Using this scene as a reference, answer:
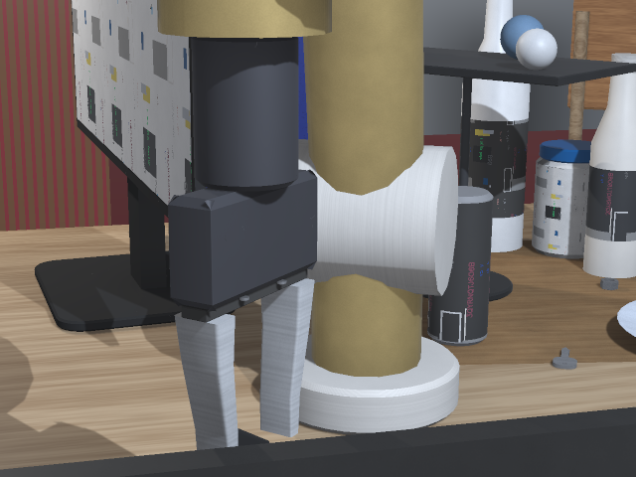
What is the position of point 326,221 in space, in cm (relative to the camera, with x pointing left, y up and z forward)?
(-0.6, 1.2, 81.9)

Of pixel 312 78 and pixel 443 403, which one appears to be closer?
pixel 312 78

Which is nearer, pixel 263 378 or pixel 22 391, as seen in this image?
pixel 263 378

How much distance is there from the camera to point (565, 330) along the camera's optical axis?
41.88 inches

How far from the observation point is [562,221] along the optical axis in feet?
4.221

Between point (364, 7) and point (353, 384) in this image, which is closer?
point (364, 7)

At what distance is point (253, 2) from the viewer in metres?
0.520

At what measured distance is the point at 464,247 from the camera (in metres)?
0.995

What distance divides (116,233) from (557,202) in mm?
522

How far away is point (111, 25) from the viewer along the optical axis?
1.129 meters

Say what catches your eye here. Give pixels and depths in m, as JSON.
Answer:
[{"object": "key", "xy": [564, 361], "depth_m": 0.977}, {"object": "ball", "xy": [536, 49], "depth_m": 1.019}]

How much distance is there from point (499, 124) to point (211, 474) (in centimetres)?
82.7

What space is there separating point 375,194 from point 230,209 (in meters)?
0.275

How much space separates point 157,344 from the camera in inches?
40.27

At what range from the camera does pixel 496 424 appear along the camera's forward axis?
1.921 feet

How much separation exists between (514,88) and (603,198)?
163 millimetres

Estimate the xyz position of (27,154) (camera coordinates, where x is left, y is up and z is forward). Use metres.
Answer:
(0.740, 0.214, 2.967)

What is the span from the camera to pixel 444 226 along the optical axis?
0.841 metres
